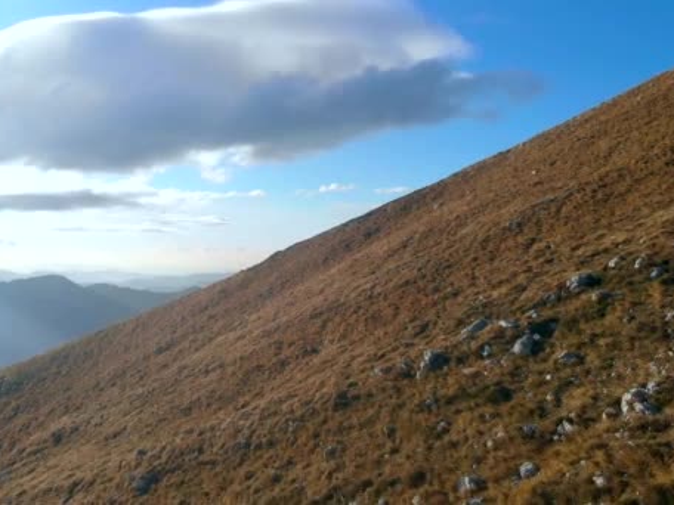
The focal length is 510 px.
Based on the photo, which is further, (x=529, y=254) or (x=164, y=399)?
(x=164, y=399)

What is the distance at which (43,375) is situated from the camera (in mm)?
49571

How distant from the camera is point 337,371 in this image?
78.4ft

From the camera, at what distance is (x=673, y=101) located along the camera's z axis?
37857 mm

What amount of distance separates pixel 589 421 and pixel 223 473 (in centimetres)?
1341

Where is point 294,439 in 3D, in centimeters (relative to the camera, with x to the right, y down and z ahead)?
(-170, 746, 2021)

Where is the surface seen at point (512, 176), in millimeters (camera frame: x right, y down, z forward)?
(14549, -6364, 43916)

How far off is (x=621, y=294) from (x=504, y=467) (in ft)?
29.0

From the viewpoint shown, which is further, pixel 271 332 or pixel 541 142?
pixel 541 142

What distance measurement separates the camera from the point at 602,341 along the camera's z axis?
1743 cm

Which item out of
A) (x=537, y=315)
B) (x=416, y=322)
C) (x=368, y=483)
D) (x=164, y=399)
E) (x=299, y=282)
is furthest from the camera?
(x=299, y=282)

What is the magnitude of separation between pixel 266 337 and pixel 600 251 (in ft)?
68.1

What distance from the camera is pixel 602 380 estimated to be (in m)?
15.7

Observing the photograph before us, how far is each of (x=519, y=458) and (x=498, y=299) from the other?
9950mm

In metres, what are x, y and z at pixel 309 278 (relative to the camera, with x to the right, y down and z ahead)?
(-2.70, 2.51, 49.04)

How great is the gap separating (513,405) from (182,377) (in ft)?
81.6

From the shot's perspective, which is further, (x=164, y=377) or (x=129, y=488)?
(x=164, y=377)

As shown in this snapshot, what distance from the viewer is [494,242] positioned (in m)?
30.3

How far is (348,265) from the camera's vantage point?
4457 cm

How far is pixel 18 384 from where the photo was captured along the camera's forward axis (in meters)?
48.9

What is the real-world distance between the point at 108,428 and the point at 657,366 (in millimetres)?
29342

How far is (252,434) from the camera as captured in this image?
71.1 ft

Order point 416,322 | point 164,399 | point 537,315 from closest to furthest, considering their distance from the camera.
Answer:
point 537,315 < point 416,322 < point 164,399
